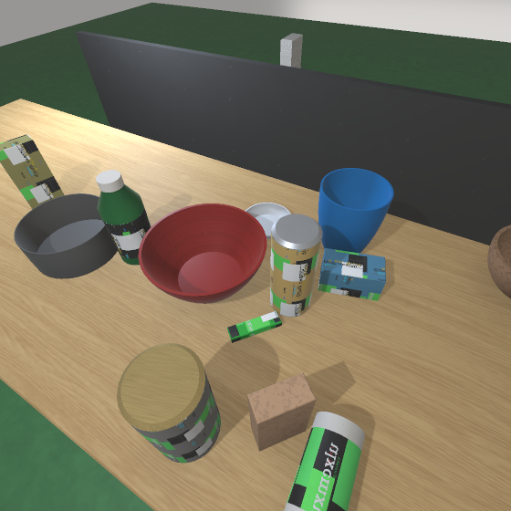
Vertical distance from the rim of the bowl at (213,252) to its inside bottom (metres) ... 0.064 m
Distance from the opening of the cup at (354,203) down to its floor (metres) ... 0.103 m
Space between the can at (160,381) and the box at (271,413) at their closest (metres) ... 0.031 m
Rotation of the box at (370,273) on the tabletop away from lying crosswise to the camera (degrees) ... 14 deg
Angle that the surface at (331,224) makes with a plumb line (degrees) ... 5 deg
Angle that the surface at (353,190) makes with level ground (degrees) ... 85 deg
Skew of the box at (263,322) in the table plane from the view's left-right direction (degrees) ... 20 deg
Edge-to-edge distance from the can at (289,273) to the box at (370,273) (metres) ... 0.016 m
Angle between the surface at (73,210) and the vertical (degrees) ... 1 deg
